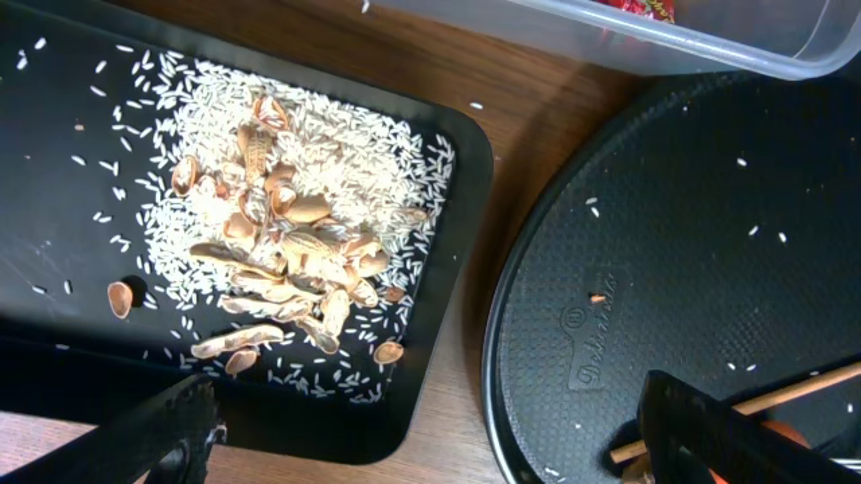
### Which way is the black tray at pixel (78, 383) from the gripper, left or right?
Left.

### how far ahead along the gripper direction is the black tray at pixel (78, 383)
97 mm.

